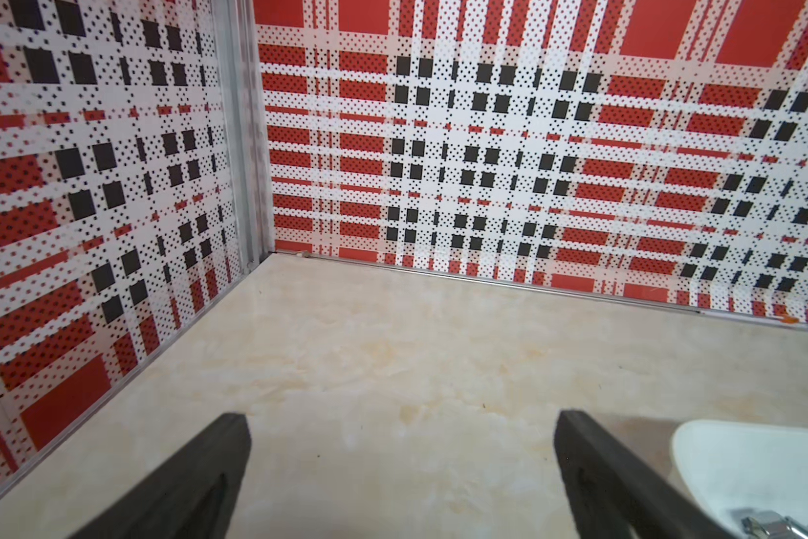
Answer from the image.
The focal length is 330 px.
What do the fingertips have to move, sideways, up/down and forward/back, to reach the box at (764, 464), in centimetres?
Answer: right 24.9, down 14.0, forward 7.3
